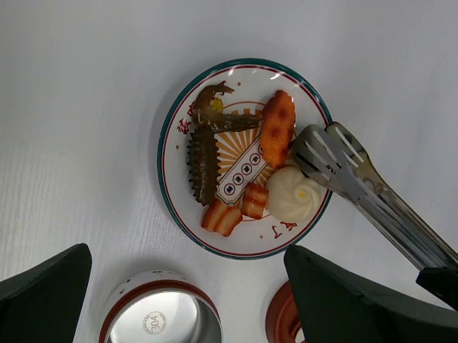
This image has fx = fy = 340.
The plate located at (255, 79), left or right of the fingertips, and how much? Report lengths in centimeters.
That's 6.1 cm to the right.
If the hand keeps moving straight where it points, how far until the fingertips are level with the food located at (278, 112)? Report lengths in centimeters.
21.0 cm.
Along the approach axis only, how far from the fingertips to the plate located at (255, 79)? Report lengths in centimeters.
Around 23.2 cm to go.
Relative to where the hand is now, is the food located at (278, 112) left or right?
Hmm, right.
